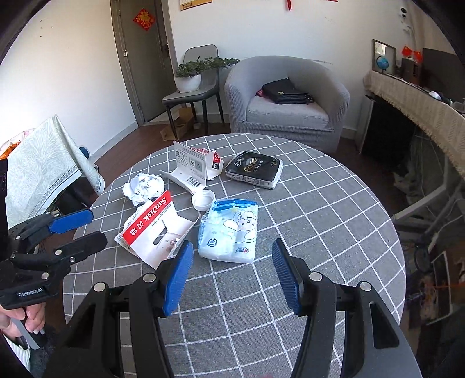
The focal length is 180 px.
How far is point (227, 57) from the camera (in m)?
1.20
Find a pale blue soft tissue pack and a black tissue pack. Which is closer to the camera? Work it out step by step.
Pale blue soft tissue pack: pixel (230, 233), depth ≈ 18.2 cm
Black tissue pack: pixel (254, 170), depth ≈ 24.4 cm
Depths: 18.2 < 24.4
Closer to the camera: pale blue soft tissue pack
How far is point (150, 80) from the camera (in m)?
1.95
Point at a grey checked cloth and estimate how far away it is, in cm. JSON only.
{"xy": [320, 203], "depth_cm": 21.3}
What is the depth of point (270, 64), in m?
1.06
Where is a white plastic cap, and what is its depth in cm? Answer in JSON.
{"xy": [203, 199], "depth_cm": 23.7}
